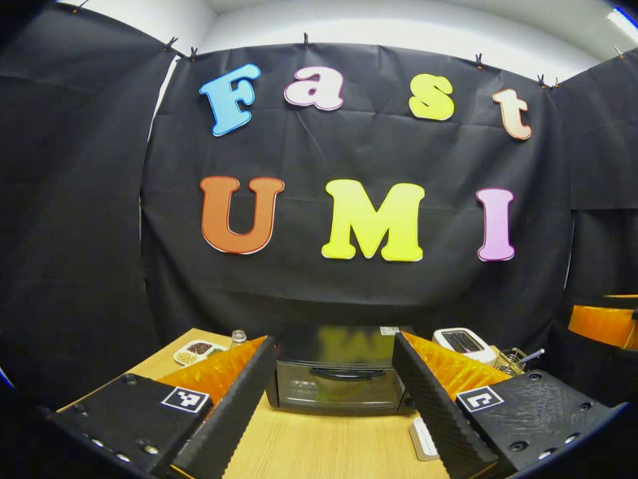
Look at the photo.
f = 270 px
what is distance of the electric oven located at [338, 375] to the camera
Give it in centimetres. Round it.

Roughly 40 cm

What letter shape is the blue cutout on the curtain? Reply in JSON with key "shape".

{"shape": "F"}

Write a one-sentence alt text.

A robot gripper faces a small oven on a wooden table, with colorful letters on a black curtain behind it.

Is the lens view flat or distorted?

Distorted, wide-angle fisheye look

